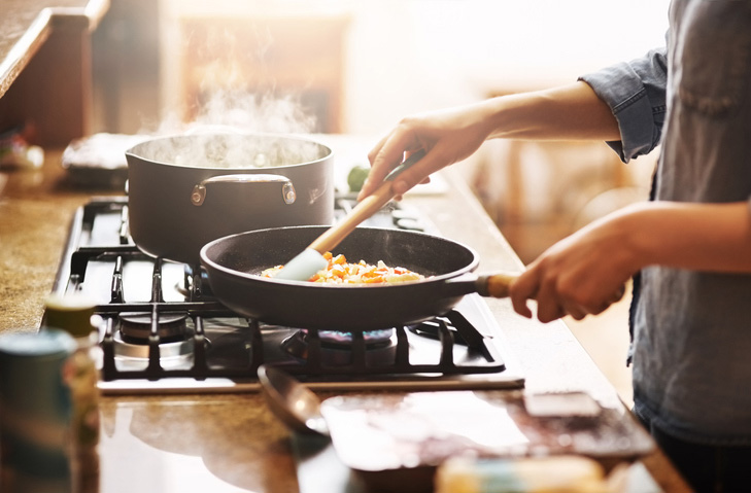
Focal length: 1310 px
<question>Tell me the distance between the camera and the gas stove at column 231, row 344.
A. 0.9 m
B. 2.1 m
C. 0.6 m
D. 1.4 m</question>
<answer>D</answer>
